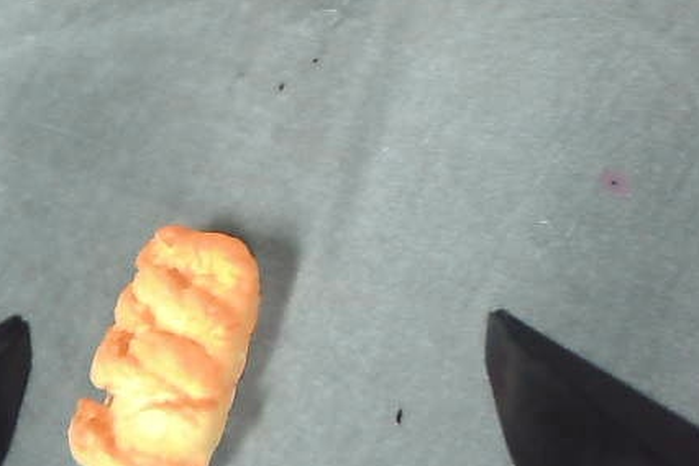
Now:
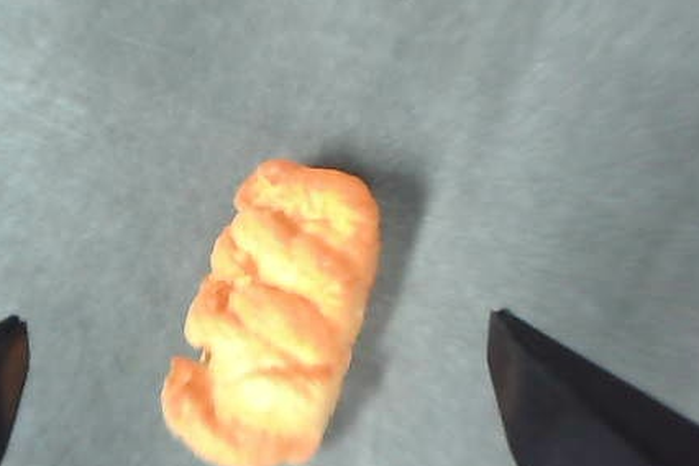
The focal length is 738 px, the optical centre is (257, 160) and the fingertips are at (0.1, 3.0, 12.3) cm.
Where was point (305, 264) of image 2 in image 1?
[194, 312]
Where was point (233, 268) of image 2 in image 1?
[134, 318]
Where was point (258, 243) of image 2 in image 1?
[155, 296]
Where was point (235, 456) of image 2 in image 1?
out of view
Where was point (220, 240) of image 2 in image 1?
[123, 295]
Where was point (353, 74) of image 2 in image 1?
[239, 155]
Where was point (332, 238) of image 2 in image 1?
[217, 289]
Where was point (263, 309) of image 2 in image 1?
[158, 351]
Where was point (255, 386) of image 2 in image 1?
[150, 416]
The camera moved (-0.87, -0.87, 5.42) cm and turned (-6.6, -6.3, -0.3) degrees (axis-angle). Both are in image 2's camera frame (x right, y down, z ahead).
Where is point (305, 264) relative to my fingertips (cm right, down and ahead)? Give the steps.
In image 1: (194, 312)
Lens distortion: small
Corrected for the turn = (194, 312) rotated by (6.6, 6.3, 0.3) degrees = (275, 225)
Disparity in y = 225 − 264 = -39 px
Pixels from centre = 225 − 160 = 65 px
Depth = (focal length × move down − pixels from centre × move ahead) ÷ disparity = (738 × (-0.87) − 65 × 5.42) ÷ (-39) = (-642.06 − 352.3) ÷ (-39) = -994.36 ÷ (-39) = 25.5 cm
Right of the camera = (x − centre x) × depth ÷ focal length = (305 − 257) × 25.5 ÷ 738 = 1.7 cm
Down from the camera = (y − centre y) × depth ÷ focal length = (264 − 160) × 25.5 ÷ 738 = 3.6 cm
From the fingertips = (right, down, depth) − fingertips = (1.7, 3.6, 25.5) − (0.1, 3.0, 12.3) = (1.6, 0.6, 13.2) cm
Between the fingers? no
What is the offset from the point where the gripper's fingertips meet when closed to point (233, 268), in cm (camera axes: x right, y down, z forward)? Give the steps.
In image 1: (134, 318)
Lens distortion: small
Corrected for the turn = (134, 318) rotated by (6.6, 6.3, 0.3) degrees = (217, 229)
Disparity in y = 229 − 268 = -39 px
Pixels from centre = 229 − 160 = 69 px
Depth = (focal length × move down − pixels from centre × move ahead) ÷ disparity = (738 × (-0.87) − 69 × 5.42) ÷ (-39) = (-642.06 − 373.98) ÷ (-39) = -1016.04 ÷ (-39) = 26.1 cm
Right of the camera = (x − centre x) × depth ÷ focal length = (233 − 257) × 26.1 ÷ 738 = -0.8 cm
Down from the camera = (y − centre y) × depth ÷ focal length = (268 − 160) × 26.1 ÷ 738 = 3.8 cm
From the fingertips = (right, down, depth) − fingertips = (-0.8, 3.8, 26.1) − (0.1, 3.0, 12.3) = (-0.9, 0.8, 13.8) cm
Between the fingers? no
